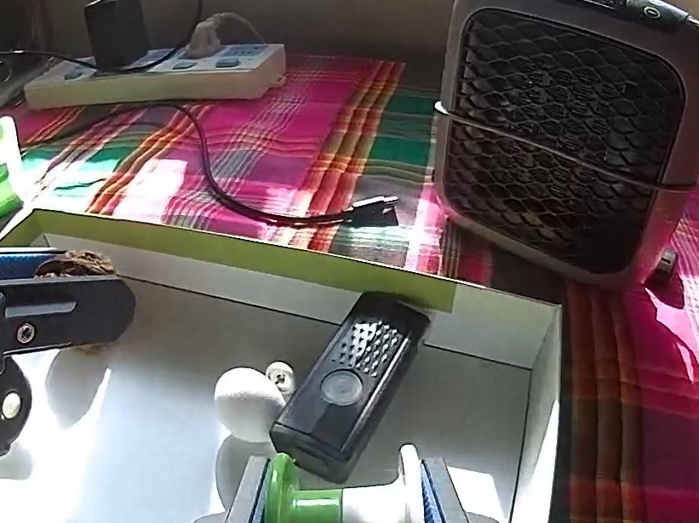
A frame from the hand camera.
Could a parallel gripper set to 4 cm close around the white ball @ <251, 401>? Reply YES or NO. YES.
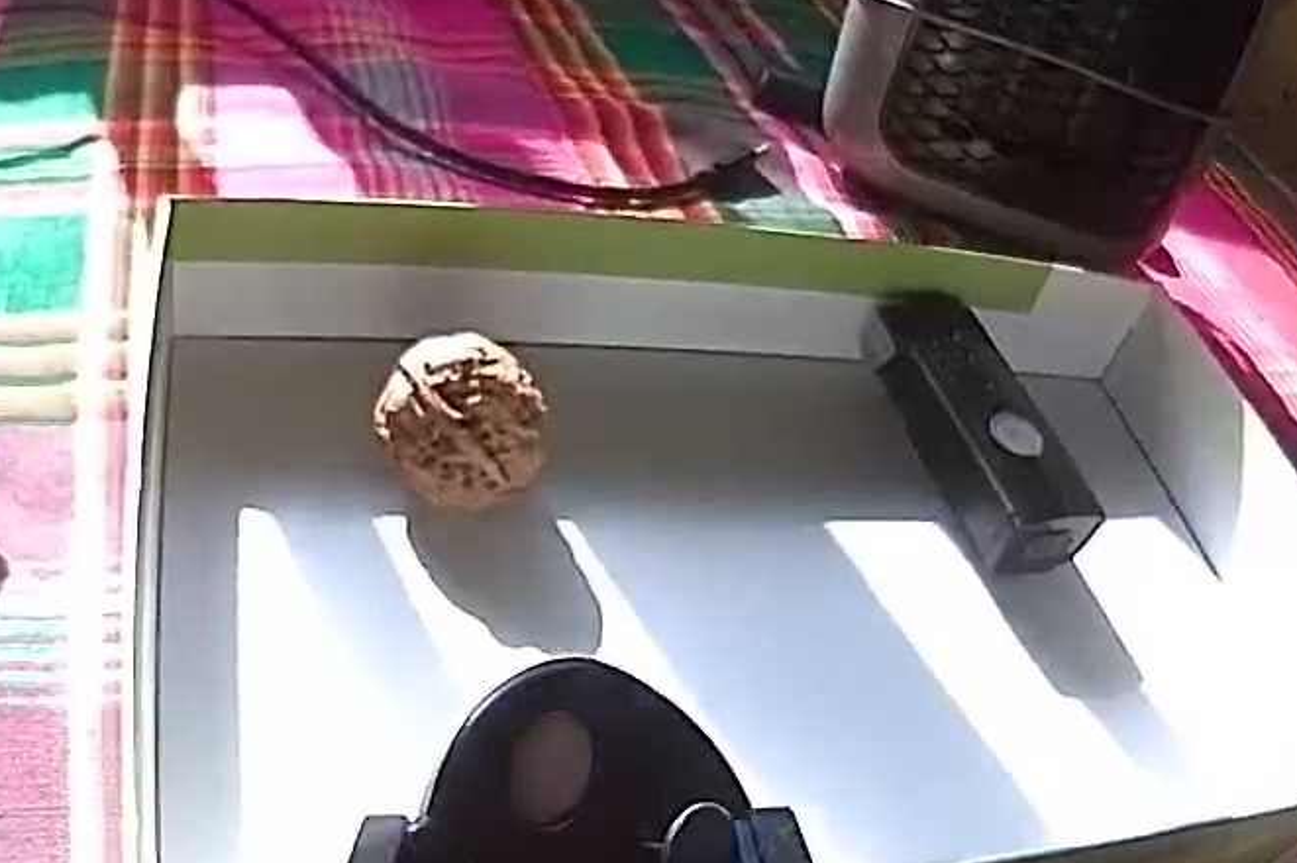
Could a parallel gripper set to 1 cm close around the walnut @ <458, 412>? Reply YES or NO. NO.
